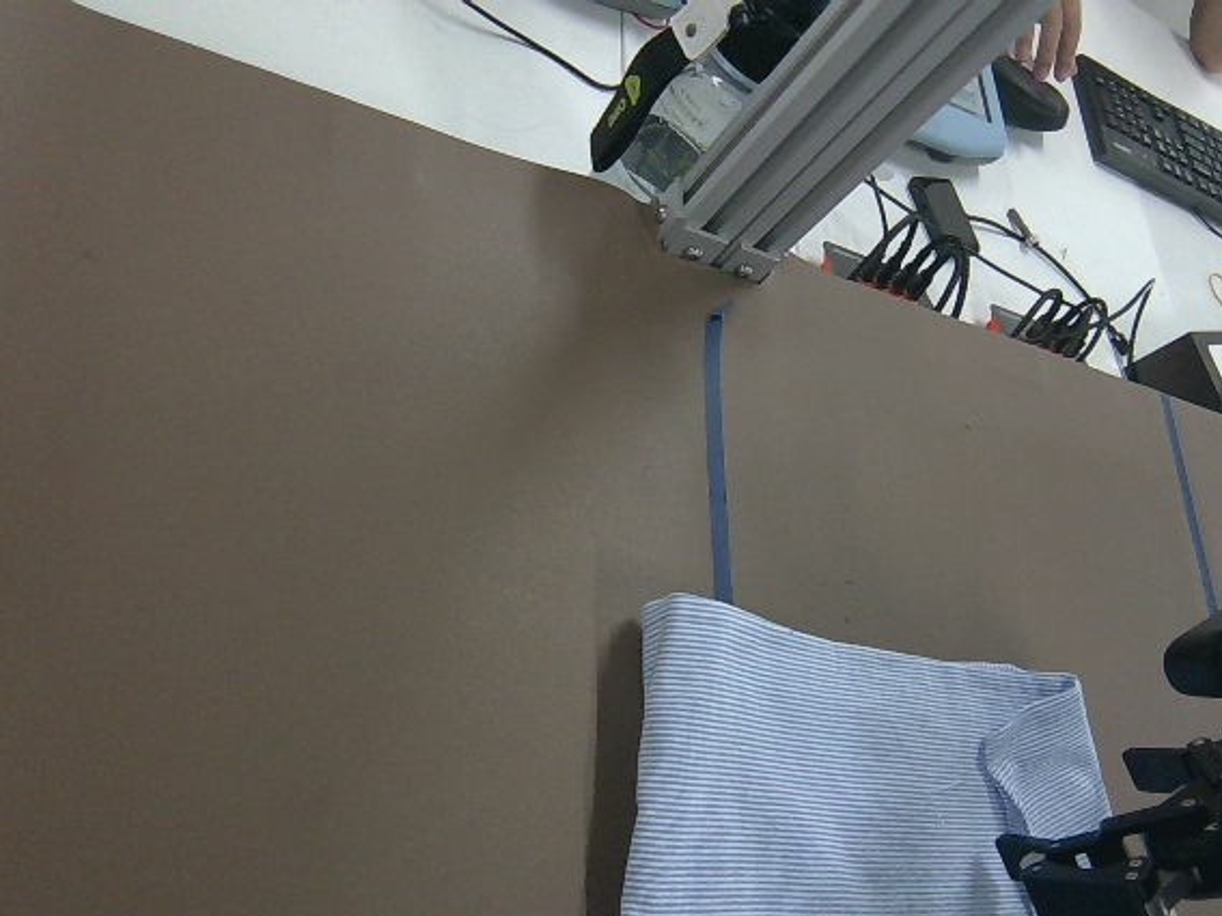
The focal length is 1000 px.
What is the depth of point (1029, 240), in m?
0.921
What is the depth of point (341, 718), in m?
0.361
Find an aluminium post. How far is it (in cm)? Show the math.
Position in the image: (826, 106)
Endpoints: (790, 54), (887, 155)
Apparent size = √((887 − 790)² + (155 − 54)²) = 140 px
Actual size ≈ 6.3 cm
Depth = focal length × actual size / apparent size = 1000 × 6.3 / 140 = 45.0 cm
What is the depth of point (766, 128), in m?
0.449
